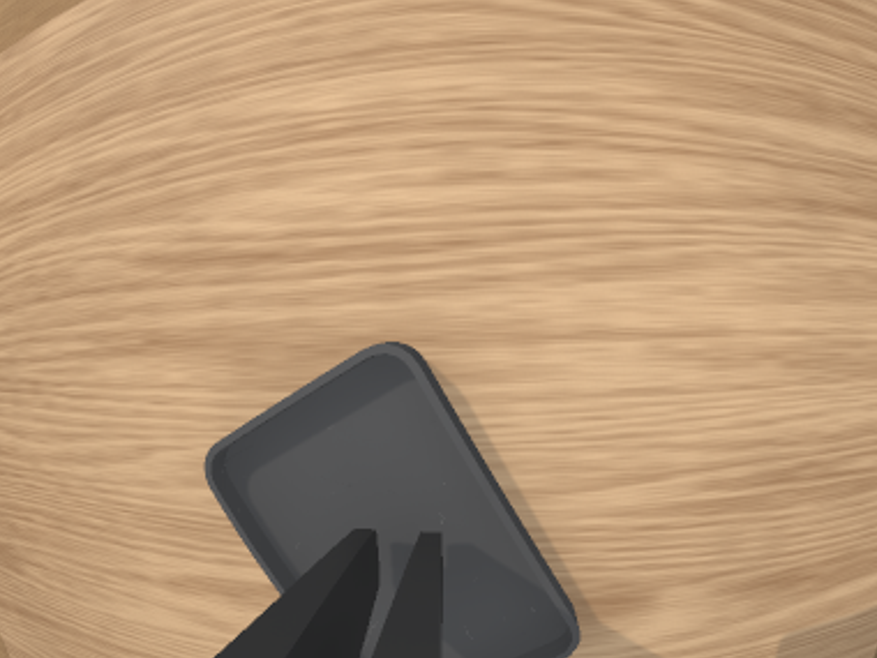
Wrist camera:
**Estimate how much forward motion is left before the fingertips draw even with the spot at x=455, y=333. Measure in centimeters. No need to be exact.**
1 cm

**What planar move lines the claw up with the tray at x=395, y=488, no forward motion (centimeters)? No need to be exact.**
left 0 cm / up 2 cm

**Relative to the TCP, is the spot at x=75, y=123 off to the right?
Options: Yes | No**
No

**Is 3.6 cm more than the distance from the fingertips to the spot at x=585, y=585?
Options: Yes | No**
No

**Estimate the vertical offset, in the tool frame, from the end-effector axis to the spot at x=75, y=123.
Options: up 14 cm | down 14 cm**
up 14 cm

